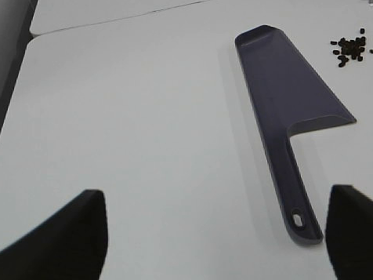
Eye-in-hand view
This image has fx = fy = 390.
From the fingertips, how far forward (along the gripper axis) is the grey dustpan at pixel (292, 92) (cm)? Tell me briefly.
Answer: About 35.9 cm.
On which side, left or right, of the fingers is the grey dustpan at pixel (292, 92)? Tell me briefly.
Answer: Easy: right.
